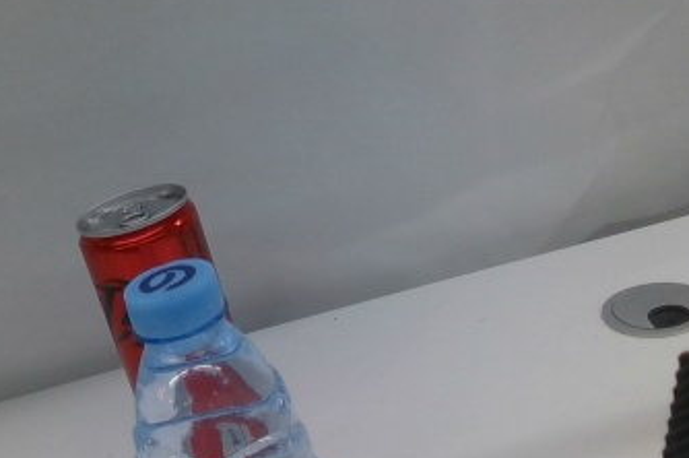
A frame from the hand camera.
Is the blue cap near column 172, row 293 narrow enough to be grasped by fingers that can open only to 3 inches? Answer yes or no. yes
answer left or right: which way must the red can move to be horizontally centred in the image? right
Hey, how would you shift the red can near column 139, row 230 so it ends up where the blue cap near column 172, row 293 is? Use the camera's left/right, up/down and forward/back. I need it in inches. Use signs: + is right and up and forward. +0.9, -0.6, -4.7
